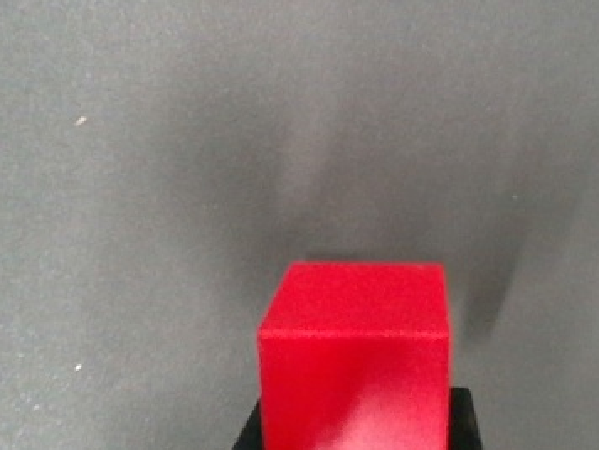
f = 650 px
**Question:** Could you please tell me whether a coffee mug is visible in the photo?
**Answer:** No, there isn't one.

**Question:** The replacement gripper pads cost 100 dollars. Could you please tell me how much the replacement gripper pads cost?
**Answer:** The replacement gripper pads cost 100 dollars.

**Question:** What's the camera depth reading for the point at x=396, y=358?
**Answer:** 0.122 meters

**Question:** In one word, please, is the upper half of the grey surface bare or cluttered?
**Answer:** Bare

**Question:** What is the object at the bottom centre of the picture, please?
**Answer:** A red cube

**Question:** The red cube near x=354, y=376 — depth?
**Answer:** 0.123 meters

